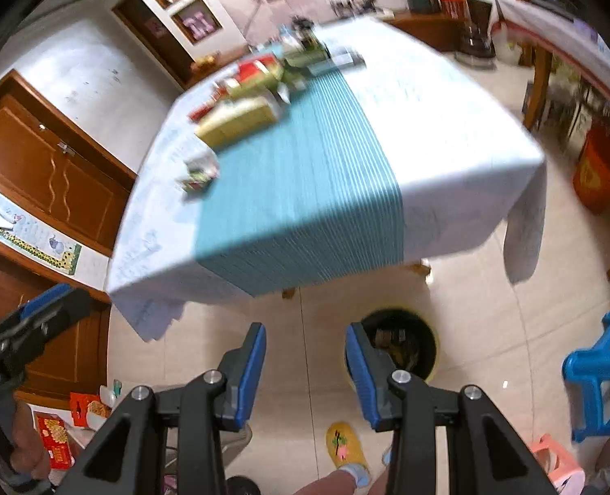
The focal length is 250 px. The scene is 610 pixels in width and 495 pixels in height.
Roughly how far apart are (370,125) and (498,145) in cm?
14.6

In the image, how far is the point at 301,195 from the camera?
24.2 centimetres

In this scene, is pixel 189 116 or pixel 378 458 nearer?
pixel 189 116

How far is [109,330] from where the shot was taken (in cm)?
132.0

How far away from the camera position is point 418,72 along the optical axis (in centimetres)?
27.3

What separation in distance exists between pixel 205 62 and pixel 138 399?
1956 mm

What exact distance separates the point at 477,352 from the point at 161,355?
1.39 m

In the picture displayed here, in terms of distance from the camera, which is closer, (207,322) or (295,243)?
(295,243)

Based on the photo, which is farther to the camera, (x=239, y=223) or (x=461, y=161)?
(x=239, y=223)

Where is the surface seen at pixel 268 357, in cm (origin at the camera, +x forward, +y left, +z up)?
(85.7, 13.6, -40.7)

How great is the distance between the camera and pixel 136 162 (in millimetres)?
2042

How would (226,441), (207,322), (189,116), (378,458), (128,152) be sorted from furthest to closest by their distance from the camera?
1. (128,152)
2. (207,322)
3. (226,441)
4. (378,458)
5. (189,116)

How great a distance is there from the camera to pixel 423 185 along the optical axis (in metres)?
0.20

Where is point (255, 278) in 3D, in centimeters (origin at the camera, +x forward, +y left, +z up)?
(31.0, 6.2, -3.9)

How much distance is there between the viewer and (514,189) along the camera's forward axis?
0.622 feet

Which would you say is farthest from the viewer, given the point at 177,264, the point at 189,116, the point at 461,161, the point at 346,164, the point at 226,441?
the point at 226,441

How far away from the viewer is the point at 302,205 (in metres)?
0.24

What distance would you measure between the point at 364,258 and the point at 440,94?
24.0 cm

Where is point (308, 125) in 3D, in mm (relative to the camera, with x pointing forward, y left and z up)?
(290, -4, 155)

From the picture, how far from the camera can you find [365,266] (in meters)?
0.31

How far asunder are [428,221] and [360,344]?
18.1 centimetres

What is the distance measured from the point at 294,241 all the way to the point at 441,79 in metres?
0.31

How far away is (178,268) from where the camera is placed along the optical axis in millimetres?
276
